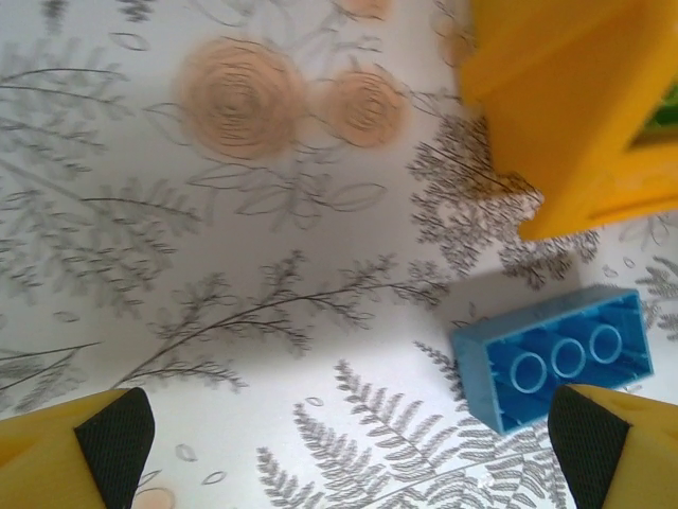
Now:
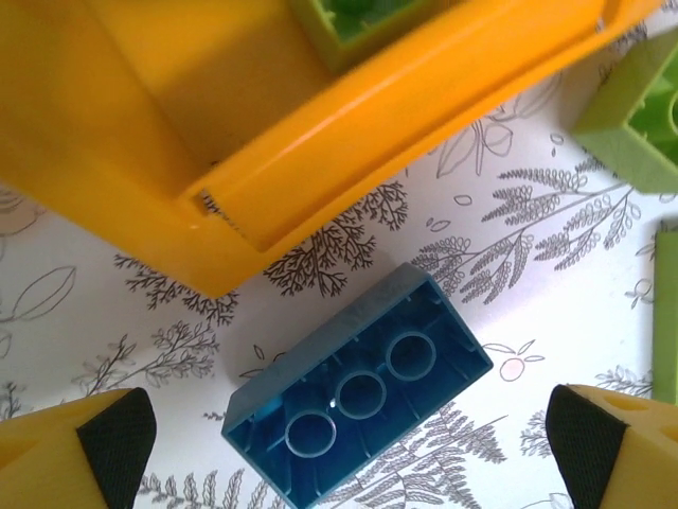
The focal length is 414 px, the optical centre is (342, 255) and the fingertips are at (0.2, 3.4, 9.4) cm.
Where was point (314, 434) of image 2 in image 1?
[527, 374]
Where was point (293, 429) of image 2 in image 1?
[520, 364]
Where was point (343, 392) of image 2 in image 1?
[559, 351]
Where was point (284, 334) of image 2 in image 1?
[493, 304]
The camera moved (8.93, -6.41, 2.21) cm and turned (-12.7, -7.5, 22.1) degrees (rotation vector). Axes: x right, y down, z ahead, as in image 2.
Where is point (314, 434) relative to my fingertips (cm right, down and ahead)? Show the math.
In image 1: (527, 374)
Lens distortion: small
Without the rotation = (527, 374) rotated by (12.7, 7.5, -22.1) degrees = (607, 194)
Shift in x = 607 - 314 = 293 px
Pixels from centre = 607 - 342 = 265 px
Depth = (focal length · move right - pixels from centre · move ahead) / shift = (414 · 8.93 - 265 · 2.21) / 293 = (3697.02 - 585.65) / 293 = 3111.37 / 293 = 10.6 cm
Right of the camera = (x - centre x) · depth / focal length = (314 - 342) · 10.6 / 414 = -0.7 cm
Down from the camera = (y - centre y) · depth / focal length = (434 - 255) · 10.6 / 414 = 4.6 cm
From the fingertips = (right, down, depth) - fingertips = (-0.7, 4.6, 10.6) - (0.2, 3.4, 9.4) = (-0.9, 1.2, 1.2) cm
Is that point where the fingertips would close? maybe
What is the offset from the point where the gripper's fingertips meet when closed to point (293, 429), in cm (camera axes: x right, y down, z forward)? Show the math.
In image 1: (520, 364)
Lens distortion: small
Without the rotation = (520, 364) rotated by (12.7, 7.5, -22.1) degrees = (597, 187)
Shift in x = 597 - 293 = 304 px
Pixels from centre = 597 - 342 = 255 px
Depth = (focal length · move right - pixels from centre · move ahead) / shift = (414 · 8.93 - 255 · 2.21) / 304 = (3697.02 - 563.55) / 304 = 3133.47 / 304 = 10.3 cm
Right of the camera = (x - centre x) · depth / focal length = (293 - 342) · 10.3 / 414 = -1.2 cm
Down from the camera = (y - centre y) · depth / focal length = (429 - 255) · 10.3 / 414 = 4.3 cm
From the fingertips = (right, down, depth) - fingertips = (-1.2, 4.3, 10.3) - (0.2, 3.4, 9.4) = (-1.4, 0.9, 0.9) cm
Is that point where the fingertips would close? maybe
